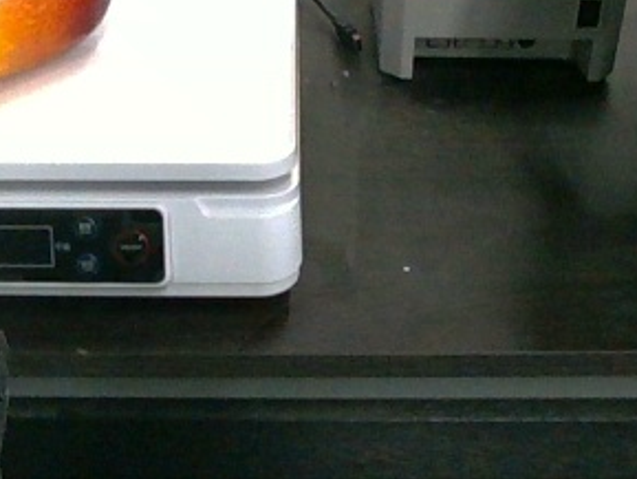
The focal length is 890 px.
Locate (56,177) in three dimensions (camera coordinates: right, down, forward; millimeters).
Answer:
(-117, -28, 390)

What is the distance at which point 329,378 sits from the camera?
43.4 cm

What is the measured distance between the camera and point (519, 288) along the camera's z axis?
1.536 ft

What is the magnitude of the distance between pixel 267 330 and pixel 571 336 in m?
0.15

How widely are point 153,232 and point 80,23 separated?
0.441 feet

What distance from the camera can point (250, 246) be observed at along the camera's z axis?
16.19 inches

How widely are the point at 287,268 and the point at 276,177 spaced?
45 mm

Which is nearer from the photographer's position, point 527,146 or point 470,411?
point 470,411

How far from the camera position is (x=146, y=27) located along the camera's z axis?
1.711 feet

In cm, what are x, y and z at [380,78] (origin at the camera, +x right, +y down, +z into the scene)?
(4.6, -12.3, 67.5)

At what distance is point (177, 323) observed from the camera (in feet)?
1.43

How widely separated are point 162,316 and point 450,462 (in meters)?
0.16

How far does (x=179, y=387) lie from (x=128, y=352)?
0.03 metres

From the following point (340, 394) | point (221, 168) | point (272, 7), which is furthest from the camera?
point (272, 7)

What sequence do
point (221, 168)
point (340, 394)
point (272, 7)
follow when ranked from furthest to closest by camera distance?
point (272, 7)
point (340, 394)
point (221, 168)

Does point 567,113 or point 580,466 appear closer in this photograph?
point 580,466

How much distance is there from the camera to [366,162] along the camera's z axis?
0.57 meters

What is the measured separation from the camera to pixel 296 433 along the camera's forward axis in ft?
1.47

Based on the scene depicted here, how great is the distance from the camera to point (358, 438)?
452mm

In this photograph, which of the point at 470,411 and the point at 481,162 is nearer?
the point at 470,411

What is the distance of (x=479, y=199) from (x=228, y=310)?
0.18m

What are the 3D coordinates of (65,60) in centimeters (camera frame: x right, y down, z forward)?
(-14.0, -9.8, 47.7)

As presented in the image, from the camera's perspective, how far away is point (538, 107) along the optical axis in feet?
2.10
